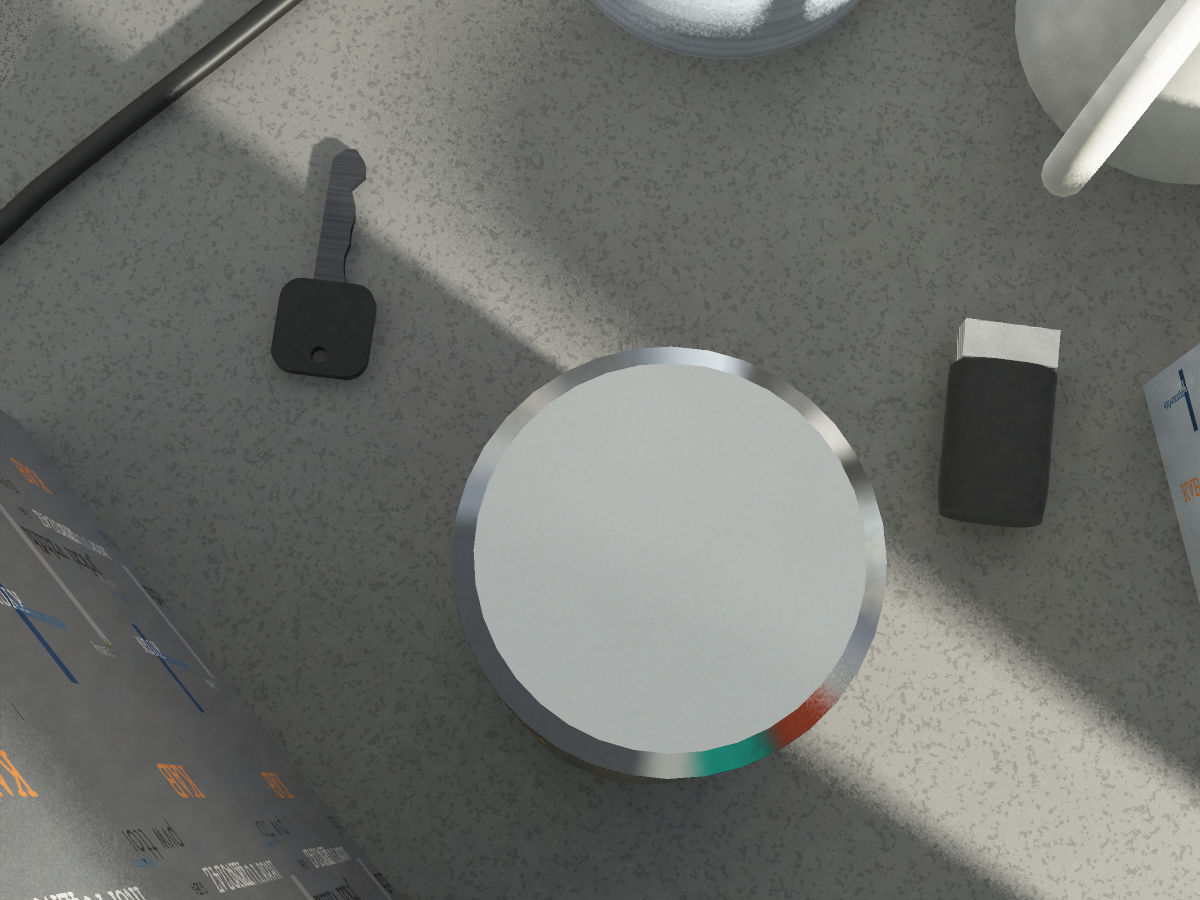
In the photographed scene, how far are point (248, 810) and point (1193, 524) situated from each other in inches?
8.80

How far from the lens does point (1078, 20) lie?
0.380 metres

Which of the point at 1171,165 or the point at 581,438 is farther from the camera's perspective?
the point at 1171,165

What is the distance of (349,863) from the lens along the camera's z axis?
1.141 ft

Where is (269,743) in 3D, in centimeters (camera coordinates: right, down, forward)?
(-7.3, 6.5, 37.3)

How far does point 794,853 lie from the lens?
0.380m

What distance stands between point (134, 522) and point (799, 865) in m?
0.172

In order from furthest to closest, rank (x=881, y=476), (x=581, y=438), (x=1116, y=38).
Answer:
1. (x=881, y=476)
2. (x=1116, y=38)
3. (x=581, y=438)

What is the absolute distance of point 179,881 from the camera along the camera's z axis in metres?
0.212

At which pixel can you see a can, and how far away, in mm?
(668,564), 283 mm

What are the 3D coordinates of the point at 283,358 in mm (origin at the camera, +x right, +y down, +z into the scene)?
(-75, -22, 399)

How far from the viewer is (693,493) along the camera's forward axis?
0.935 ft

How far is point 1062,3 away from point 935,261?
0.066 meters

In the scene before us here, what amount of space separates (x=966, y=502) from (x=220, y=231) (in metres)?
0.188

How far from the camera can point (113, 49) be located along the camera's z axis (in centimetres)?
41.8

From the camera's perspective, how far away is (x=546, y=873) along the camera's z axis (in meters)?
0.379

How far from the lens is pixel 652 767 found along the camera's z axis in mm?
278

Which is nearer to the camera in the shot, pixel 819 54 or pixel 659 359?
pixel 659 359
